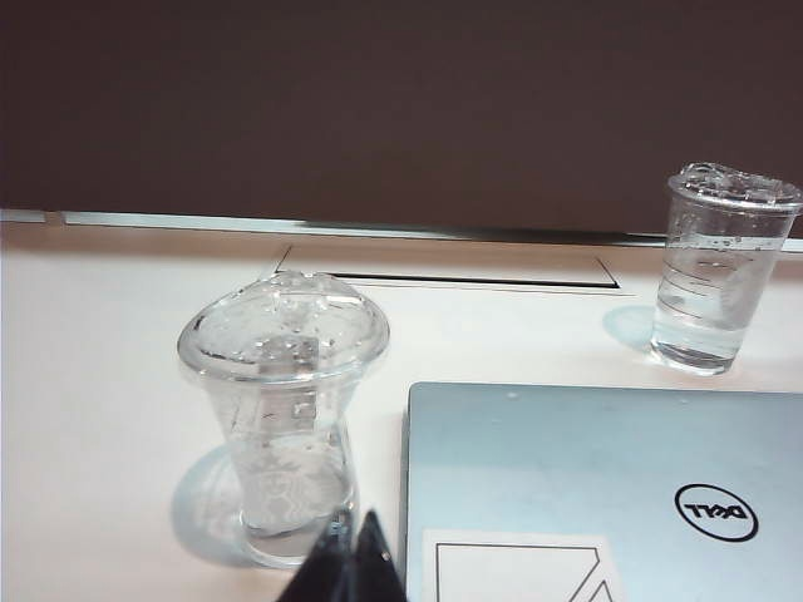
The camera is 0.247 meters above the table.
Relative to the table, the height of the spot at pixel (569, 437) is 0.021 meters.
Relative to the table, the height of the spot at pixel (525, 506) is 0.021 meters.
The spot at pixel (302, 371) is 0.120 meters above the table.
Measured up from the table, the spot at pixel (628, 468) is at 0.021 meters.
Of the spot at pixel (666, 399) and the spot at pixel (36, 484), the spot at pixel (36, 484) is lower.
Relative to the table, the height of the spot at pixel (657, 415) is 0.021 meters.
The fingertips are 0.171 meters off the table.
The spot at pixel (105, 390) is 0.000 meters above the table.
